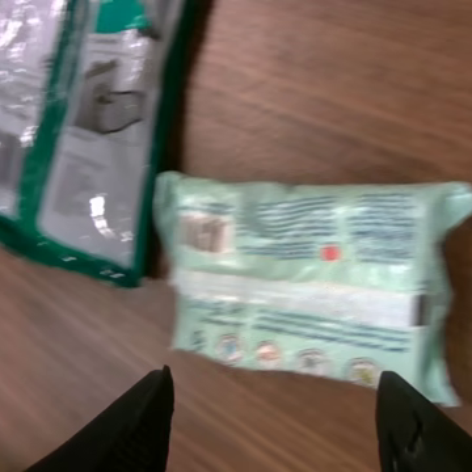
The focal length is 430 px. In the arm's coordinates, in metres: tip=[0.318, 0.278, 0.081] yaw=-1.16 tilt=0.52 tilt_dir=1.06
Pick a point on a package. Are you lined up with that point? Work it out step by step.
Package: at (308, 275)
Going straight down, the gripper lands at: (332, 325)
Offset right in the picture ≈ -0.009 m
Offset up in the picture ≈ 0.018 m
Picture right, in the arm's axes = (cos(yaw), sin(yaw)) = (cos(-1.16), sin(-1.16)) = (0.399, -0.917)
Picture up, in the arm's axes = (-sin(yaw), cos(yaw)) = (0.917, 0.399)
Move = offset right × picture right + offset up × picture up = -0.009 × (0.399, -0.917) + 0.018 × (0.917, 0.399) = (0.013, 0.015) m
New position = tip + move = (0.318, 0.278) + (0.013, 0.015) = (0.331, 0.293) m
Length of the move = √(0.013² + 0.015²) = 0.01985 m
Lined up (within 0.02 m)? 0.01985 < 0.02, so yes
